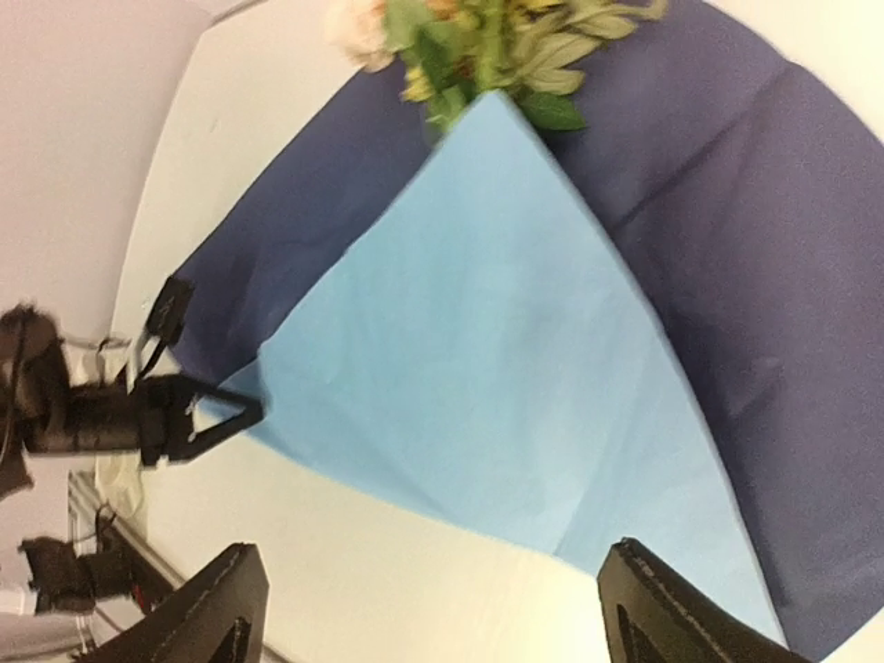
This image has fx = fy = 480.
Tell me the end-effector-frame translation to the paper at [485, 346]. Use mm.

right: 32 millimetres, down: 51 millimetres, forward: 199 millimetres

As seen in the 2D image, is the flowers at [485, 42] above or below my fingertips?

above

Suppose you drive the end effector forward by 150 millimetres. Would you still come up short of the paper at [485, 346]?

yes

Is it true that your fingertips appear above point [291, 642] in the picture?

yes

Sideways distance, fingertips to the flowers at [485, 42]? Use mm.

right: 32 millimetres

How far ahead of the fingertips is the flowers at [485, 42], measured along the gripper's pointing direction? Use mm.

250 millimetres

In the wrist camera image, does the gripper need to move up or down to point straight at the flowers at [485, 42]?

up

